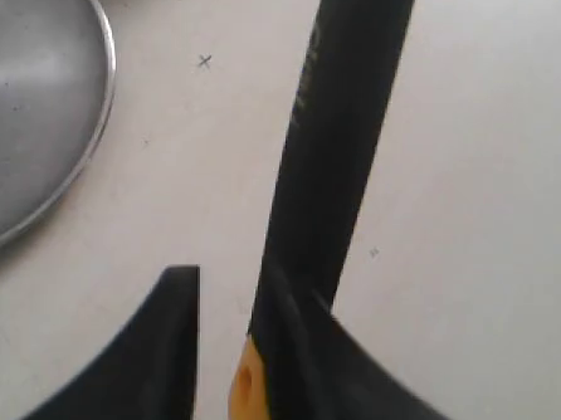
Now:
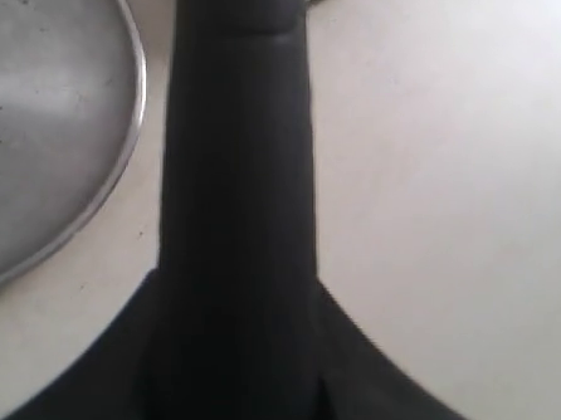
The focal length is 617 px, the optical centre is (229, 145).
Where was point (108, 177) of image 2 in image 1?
[103, 105]
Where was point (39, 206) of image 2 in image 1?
[60, 145]
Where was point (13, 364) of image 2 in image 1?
[80, 262]
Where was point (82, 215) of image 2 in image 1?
[92, 139]
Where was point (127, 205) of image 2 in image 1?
[128, 124]
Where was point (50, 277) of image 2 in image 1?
[87, 194]
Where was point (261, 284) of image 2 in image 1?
on the gripper
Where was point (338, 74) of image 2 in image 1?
out of view
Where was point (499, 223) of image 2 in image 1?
[444, 38]
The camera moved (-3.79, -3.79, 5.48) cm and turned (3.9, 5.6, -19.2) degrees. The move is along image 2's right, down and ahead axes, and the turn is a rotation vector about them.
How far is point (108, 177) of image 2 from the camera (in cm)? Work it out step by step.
Same point in image 1: (103, 105)
Lens distortion: small
Without the rotation = (103, 105) rotated by (-3.9, -5.6, 19.2) degrees = (54, 96)
Parallax in y = 96 - 177 = -81 px
Pixels from centre = 96 - 145 = -49 px
Depth = (focal length × move down - pixels from centre × move ahead) / parallax = (617 × (-3.79) - (-49) × 5.48) / (-81) = (-2338.43 - (-268.52)) / (-81) = -2069.91 / (-81) = 25.6 cm
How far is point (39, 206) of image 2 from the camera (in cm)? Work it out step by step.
Same point in image 1: (60, 145)
Lens distortion: small
Without the rotation = (60, 145) rotated by (-3.9, -5.6, 19.2) degrees = (-3, 119)
Parallax in y = 119 - 206 = -87 px
Pixels from centre = 119 - 145 = -26 px
Depth = (focal length × move down - pixels from centre × move ahead) / parallax = (617 × (-3.79) - (-26) × 5.48) / (-87) = (-2338.43 - (-142.48)) / (-87) = -2195.95 / (-87) = 25.2 cm
